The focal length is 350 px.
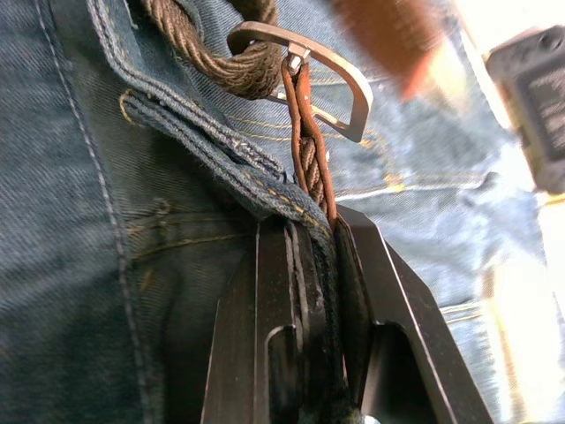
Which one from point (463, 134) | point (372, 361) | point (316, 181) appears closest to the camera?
point (372, 361)

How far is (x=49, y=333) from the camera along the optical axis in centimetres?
9.1

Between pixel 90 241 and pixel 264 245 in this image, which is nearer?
pixel 264 245

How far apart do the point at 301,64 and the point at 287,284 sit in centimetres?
5.8

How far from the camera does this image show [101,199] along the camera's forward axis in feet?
0.345

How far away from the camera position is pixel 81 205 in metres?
0.102

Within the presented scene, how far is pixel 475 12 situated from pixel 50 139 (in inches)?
20.84

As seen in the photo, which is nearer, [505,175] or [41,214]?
[41,214]

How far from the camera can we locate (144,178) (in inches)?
4.43

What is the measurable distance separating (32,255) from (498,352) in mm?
297

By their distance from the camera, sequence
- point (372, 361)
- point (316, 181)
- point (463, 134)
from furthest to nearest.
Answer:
1. point (463, 134)
2. point (316, 181)
3. point (372, 361)

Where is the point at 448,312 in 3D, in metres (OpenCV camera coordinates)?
(0.111, 0.067, 0.231)

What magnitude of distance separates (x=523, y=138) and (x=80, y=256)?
0.558 metres

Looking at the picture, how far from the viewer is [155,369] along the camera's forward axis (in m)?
0.100

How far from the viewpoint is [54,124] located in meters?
0.104

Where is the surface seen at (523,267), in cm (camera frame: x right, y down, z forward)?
(23.6, 5.4, 33.7)

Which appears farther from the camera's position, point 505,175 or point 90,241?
point 505,175

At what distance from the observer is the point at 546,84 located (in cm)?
45.3

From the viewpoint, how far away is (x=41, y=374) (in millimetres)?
87

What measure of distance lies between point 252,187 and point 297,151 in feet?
0.049

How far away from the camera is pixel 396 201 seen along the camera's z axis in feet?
0.716

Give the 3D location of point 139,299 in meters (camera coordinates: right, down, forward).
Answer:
(-0.042, 0.026, 0.102)

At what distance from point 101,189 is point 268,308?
73 millimetres
